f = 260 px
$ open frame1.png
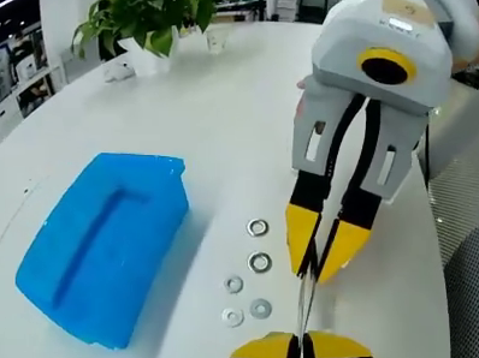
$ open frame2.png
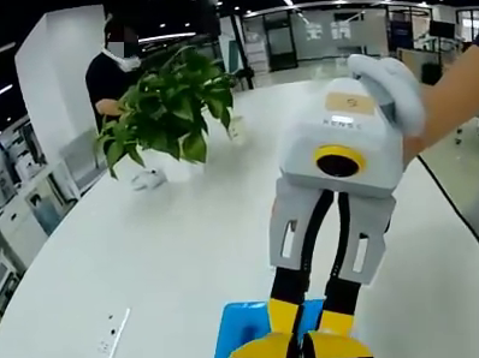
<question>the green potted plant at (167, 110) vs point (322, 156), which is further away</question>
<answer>I think the green potted plant at (167, 110).</answer>
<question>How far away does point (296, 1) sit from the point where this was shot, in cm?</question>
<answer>About 509.8 centimeters.</answer>
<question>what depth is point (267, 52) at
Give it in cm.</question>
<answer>612.3 centimeters, roughly.</answer>
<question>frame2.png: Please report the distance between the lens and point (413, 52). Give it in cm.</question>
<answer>Estimated at 362.3 centimeters.</answer>
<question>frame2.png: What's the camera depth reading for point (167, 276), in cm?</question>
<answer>The camera is 40.4 centimeters from point (167, 276).</answer>
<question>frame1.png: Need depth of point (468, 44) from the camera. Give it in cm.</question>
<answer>It's about 7.6 centimeters away.</answer>
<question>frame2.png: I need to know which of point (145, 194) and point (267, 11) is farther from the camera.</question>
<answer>It would be point (267, 11).</answer>
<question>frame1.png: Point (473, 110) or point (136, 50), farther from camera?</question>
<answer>Point (136, 50) sits farther back.</answer>
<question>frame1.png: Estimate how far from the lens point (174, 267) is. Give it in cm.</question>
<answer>Around 20.5 centimeters.</answer>
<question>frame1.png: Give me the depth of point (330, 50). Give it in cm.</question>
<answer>Approximately 10.9 centimeters.</answer>
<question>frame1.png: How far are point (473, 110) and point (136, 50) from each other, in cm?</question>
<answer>I'd say 73.3 centimeters.</answer>
